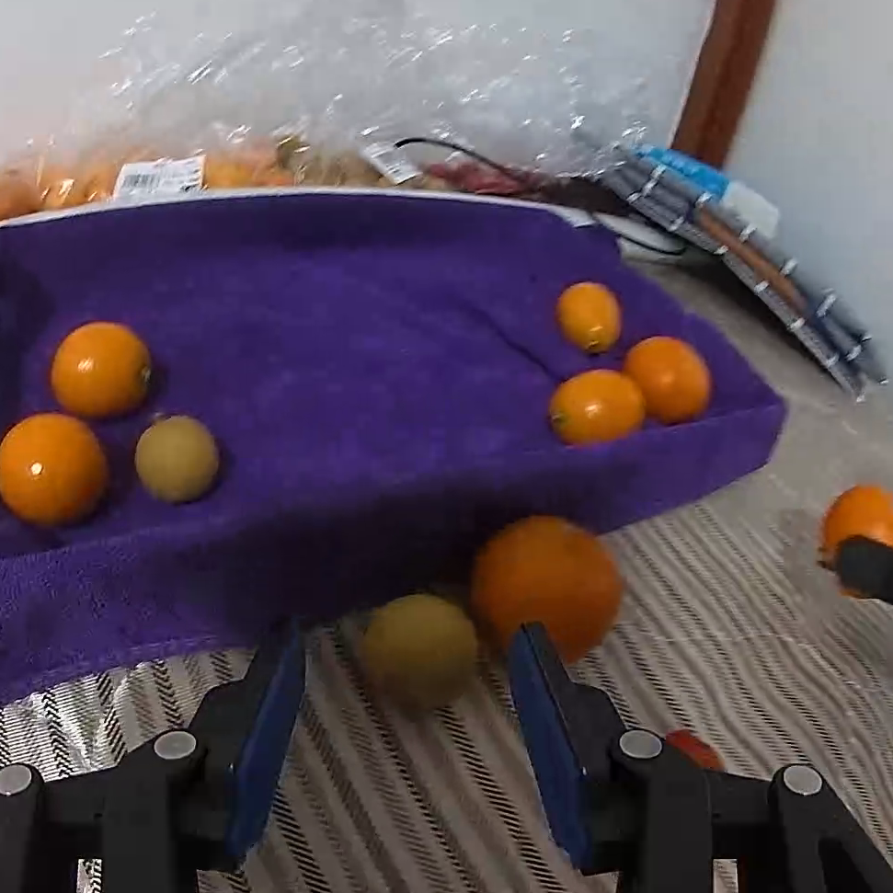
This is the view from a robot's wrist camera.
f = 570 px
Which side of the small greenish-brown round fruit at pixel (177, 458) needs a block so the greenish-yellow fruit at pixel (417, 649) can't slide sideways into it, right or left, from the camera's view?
right
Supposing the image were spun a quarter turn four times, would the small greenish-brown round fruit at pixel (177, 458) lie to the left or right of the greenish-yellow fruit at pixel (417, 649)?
left
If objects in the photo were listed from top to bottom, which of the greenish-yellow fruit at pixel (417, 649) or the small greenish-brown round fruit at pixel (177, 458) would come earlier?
the small greenish-brown round fruit
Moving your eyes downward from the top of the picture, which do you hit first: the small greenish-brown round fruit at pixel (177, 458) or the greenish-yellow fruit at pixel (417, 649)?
the small greenish-brown round fruit
